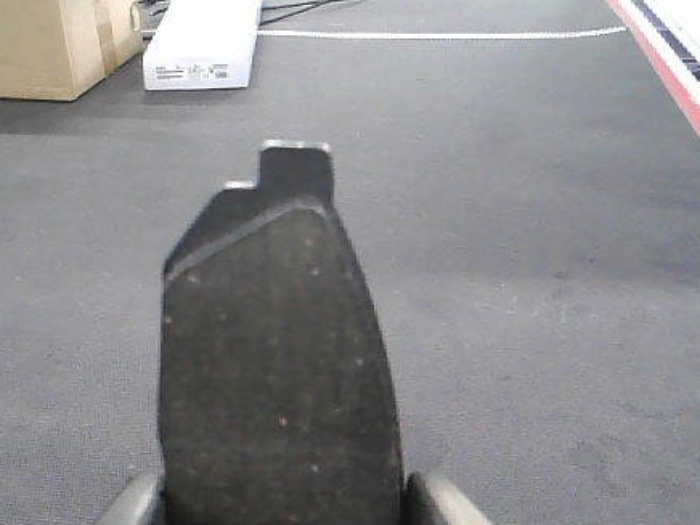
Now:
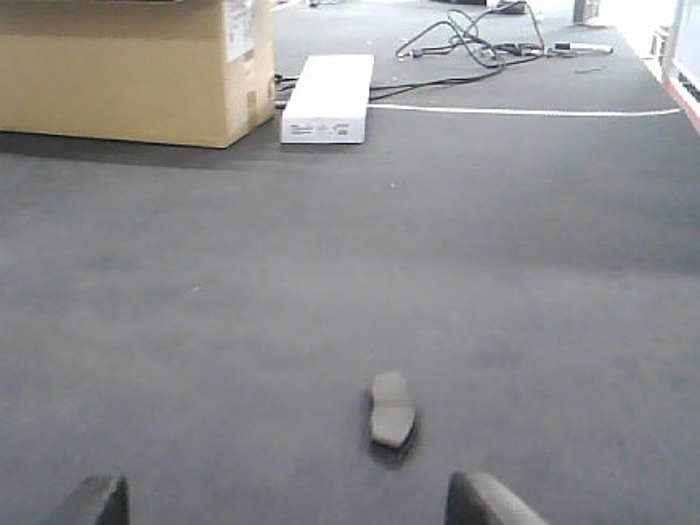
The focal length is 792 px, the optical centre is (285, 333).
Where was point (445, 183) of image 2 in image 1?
[346, 147]
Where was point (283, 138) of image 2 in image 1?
[147, 85]
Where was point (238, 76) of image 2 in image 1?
[81, 6]
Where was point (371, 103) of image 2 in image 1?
[262, 29]
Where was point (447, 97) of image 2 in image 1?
[353, 17]
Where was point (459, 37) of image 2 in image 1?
out of view
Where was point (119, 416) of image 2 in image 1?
out of view
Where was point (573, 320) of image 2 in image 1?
[513, 375]
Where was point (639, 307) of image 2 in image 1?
[600, 346]
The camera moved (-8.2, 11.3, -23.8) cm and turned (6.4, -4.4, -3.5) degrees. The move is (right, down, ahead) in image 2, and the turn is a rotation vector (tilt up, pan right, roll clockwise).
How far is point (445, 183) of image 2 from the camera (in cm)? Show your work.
In image 1: (346, 147)
Lens distortion: small
With the camera's turn undone = (346, 147) rotated by (-6.4, 4.4, 3.5) degrees = (414, 243)
Shift in y = 243 - 183 = 60 px
Pixels from centre = 243 - 333 = -90 px
Depth = (focal length * move down - pixels from centre * move ahead) / shift = (792 * 11.3 - (-90) * (-23.8)) / 60 = (8949.6 - 2142) / 60 = 6807.6 / 60 = 113.5 cm
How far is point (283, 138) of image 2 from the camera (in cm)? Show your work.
In image 1: (147, 85)
Lens distortion: small
With the camera's turn undone = (147, 85) rotated by (-6.4, 4.4, 3.5) degrees = (224, 175)
Shift in x = 224 - 283 = -59 px
Pixels from centre = 224 - 285 = -61 px
Depth = (focal length * move right - pixels from centre * move ahead) / shift = (792 * (-8.2) - (-61) * (-23.8)) / (-59) = (-6494.4 - 1451.8) / (-59) = -7946.2 / (-59) = 134.7 cm
